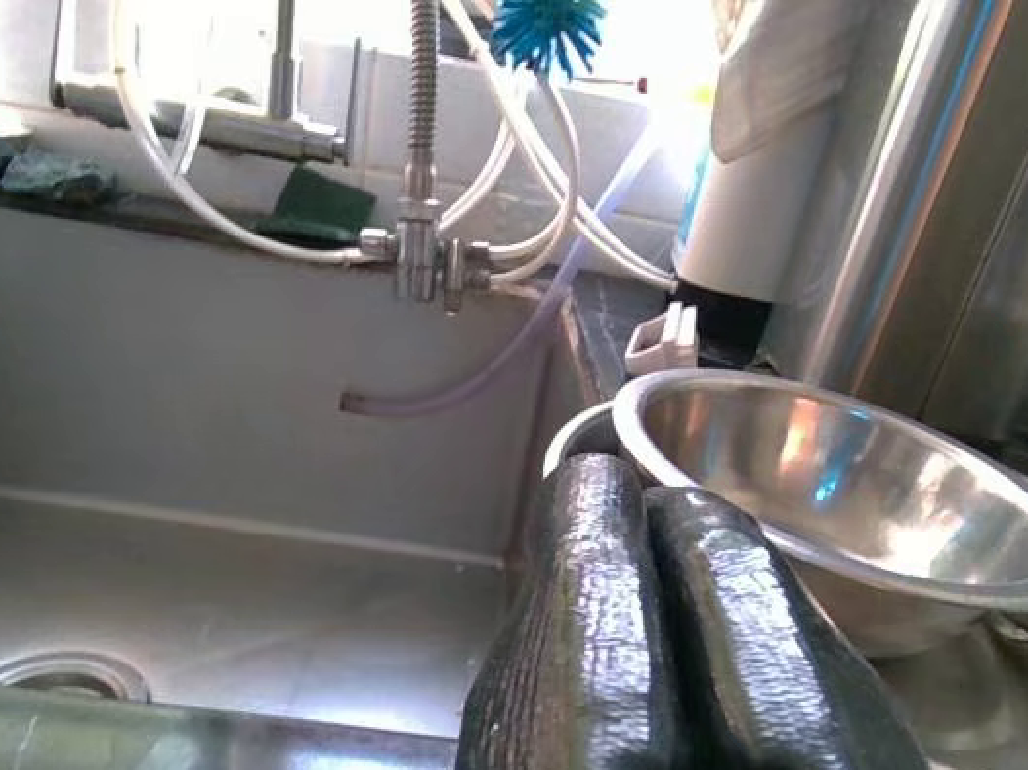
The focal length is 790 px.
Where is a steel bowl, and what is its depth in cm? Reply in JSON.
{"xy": [905, 532], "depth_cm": 23.2}
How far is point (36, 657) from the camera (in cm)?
47.8
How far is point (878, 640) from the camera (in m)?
0.19
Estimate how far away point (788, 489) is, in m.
0.25
